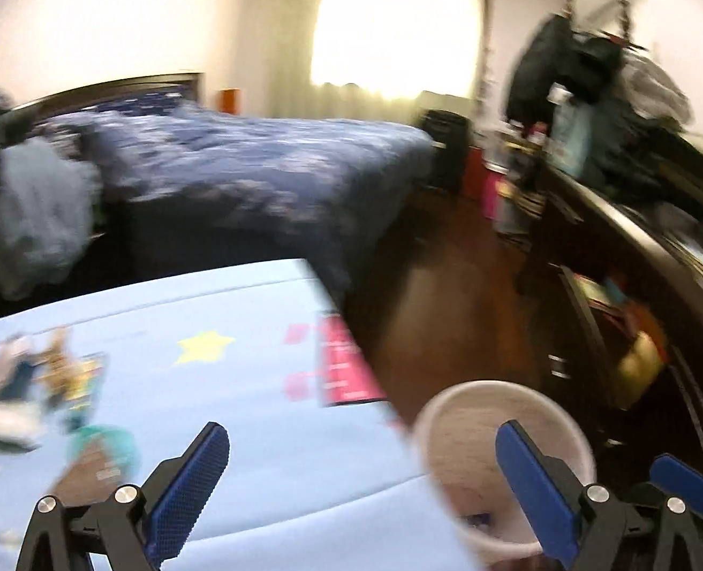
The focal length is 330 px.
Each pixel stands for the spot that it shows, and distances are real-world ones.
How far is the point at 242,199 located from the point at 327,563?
58.2 centimetres

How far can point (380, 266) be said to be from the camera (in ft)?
4.903

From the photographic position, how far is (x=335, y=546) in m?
0.141

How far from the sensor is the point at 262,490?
0.550 feet

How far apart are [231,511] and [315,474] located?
0.195ft

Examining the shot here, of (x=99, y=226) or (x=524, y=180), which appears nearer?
(x=99, y=226)

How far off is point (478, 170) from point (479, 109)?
63.5 centimetres

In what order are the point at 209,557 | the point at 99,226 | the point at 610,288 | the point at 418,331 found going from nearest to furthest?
the point at 209,557 < the point at 99,226 < the point at 610,288 < the point at 418,331

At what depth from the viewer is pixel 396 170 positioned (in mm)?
1063

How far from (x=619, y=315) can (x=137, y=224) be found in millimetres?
1255

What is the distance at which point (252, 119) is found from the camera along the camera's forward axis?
84.90 inches

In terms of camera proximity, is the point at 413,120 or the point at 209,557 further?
the point at 413,120

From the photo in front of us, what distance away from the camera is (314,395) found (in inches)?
9.41

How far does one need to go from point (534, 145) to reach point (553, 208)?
2.439ft

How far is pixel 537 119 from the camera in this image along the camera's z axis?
131.2cm

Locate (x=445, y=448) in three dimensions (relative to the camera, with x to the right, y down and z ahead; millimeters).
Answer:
(136, 233, 418)

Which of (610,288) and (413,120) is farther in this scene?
(413,120)

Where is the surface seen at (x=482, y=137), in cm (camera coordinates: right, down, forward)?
(114.0, -135.4, 256.3)

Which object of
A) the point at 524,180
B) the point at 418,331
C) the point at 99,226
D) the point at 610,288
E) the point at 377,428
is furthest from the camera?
the point at 524,180

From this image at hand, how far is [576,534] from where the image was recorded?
0.045 m

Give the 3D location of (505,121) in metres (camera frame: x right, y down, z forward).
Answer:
(0.819, -0.932, 1.502)

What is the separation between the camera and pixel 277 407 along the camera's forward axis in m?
0.225

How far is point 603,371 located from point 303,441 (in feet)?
2.055
